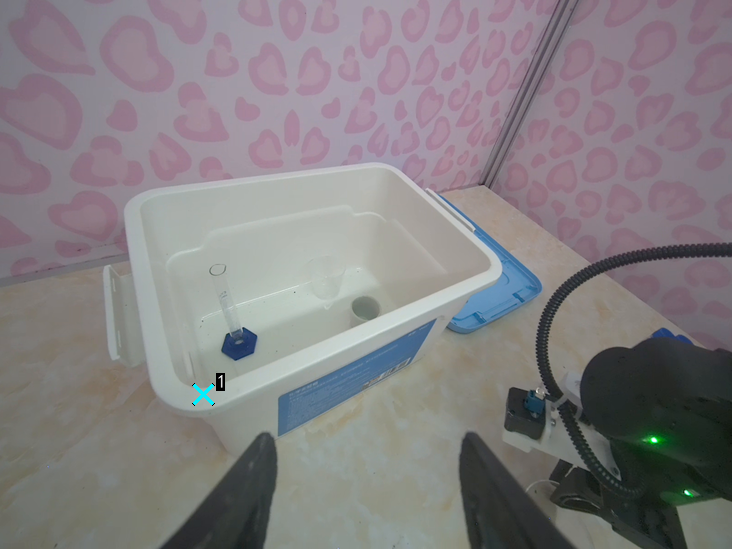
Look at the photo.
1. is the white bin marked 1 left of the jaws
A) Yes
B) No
A
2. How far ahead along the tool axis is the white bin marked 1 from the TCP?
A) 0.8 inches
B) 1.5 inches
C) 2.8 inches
C
